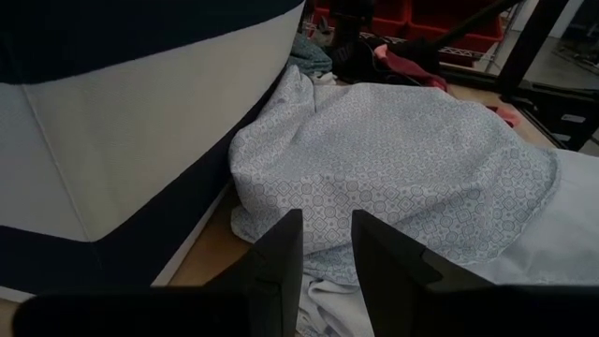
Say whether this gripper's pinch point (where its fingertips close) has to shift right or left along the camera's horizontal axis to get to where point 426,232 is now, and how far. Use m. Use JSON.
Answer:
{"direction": "right", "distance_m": 0.067}

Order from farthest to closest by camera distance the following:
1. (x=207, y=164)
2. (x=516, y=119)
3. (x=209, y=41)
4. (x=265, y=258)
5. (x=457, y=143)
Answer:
(x=516, y=119) > (x=457, y=143) > (x=207, y=164) > (x=209, y=41) > (x=265, y=258)

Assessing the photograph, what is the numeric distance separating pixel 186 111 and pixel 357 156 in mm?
141

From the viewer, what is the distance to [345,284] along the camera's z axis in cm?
18.5

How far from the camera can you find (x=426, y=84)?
52.6 centimetres

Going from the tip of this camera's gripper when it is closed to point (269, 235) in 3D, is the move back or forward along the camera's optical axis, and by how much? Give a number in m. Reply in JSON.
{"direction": "back", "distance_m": 0.027}

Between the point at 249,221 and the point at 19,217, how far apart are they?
128 mm

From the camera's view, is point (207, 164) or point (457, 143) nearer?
point (207, 164)

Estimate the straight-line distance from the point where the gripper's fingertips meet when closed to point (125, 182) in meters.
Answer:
0.077

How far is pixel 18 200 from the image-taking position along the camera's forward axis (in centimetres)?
10.0

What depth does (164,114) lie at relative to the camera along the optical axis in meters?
0.119

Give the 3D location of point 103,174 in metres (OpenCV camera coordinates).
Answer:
(-0.066, 0.001, 0.100)

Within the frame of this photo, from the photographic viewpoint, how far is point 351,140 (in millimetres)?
261

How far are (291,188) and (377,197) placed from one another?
52mm

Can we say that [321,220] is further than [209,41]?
Yes

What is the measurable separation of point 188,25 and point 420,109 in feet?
0.747

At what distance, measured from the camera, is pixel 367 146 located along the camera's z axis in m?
0.249

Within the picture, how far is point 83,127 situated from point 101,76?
16 millimetres

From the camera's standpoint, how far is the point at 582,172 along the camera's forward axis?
22.5 centimetres

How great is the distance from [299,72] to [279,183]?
130 millimetres

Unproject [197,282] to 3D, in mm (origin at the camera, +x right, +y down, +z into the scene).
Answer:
(-69, 74, 201)

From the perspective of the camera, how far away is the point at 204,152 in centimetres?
16.6

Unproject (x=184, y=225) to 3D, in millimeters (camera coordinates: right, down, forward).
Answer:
(-69, 32, 177)

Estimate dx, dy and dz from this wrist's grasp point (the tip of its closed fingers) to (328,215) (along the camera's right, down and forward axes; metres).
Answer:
(0.006, 0.008, 0.076)

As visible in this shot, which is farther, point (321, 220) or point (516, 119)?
point (516, 119)

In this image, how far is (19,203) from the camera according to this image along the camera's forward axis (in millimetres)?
101

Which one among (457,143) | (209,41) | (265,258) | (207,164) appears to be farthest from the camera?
(457,143)
